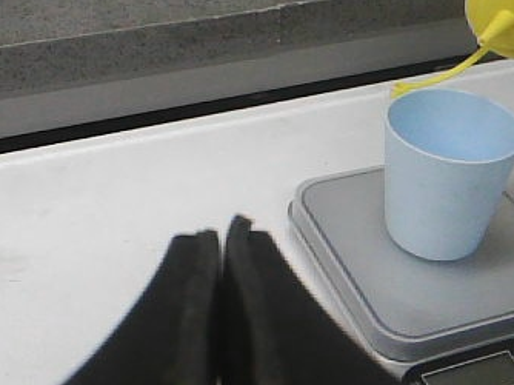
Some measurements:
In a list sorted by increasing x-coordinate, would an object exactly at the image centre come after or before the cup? before
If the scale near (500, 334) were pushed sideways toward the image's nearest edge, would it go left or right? right
